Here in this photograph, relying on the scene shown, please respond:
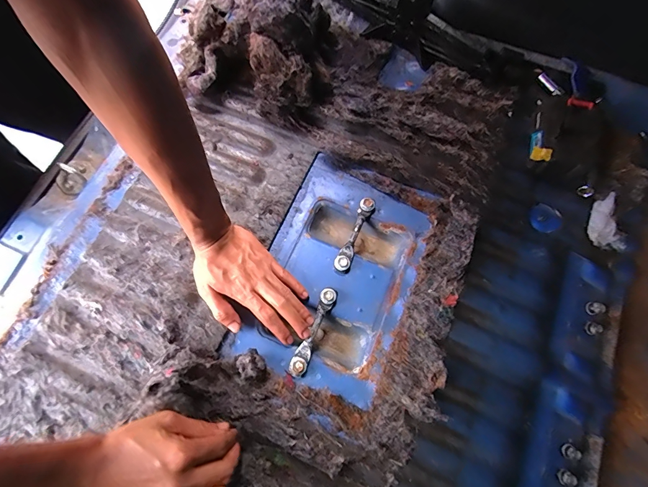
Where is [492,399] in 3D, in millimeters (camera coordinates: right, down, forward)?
(213, 198, 445)

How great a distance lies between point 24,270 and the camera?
1.632 ft

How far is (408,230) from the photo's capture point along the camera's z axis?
1.716ft

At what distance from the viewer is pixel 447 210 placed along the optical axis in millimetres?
515

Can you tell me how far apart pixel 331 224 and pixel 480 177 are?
24.0 centimetres

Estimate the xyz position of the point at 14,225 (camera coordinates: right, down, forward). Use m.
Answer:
(-0.462, -0.026, 0.524)

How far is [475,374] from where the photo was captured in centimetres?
45.6

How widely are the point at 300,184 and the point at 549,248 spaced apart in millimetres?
379

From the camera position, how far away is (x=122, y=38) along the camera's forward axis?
247 mm

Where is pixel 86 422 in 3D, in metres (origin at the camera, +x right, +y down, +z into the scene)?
(-0.296, 0.223, 0.437)

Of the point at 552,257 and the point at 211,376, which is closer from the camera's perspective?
the point at 211,376

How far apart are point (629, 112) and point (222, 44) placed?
2.339 feet

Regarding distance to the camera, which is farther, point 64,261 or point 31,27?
point 64,261

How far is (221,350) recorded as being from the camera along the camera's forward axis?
0.47 m

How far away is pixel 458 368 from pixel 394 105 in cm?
41.0

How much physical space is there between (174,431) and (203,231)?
0.725 feet

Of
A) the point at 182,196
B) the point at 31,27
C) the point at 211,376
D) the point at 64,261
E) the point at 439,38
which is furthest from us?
the point at 439,38

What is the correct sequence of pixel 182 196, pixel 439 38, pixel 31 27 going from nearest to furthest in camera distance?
pixel 31 27
pixel 182 196
pixel 439 38

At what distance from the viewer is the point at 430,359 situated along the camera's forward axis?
44.5 centimetres

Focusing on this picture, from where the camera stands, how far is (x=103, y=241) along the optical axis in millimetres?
509

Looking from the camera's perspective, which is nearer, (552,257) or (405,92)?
(552,257)

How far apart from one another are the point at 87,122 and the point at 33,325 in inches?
12.96

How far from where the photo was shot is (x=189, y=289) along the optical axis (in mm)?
491
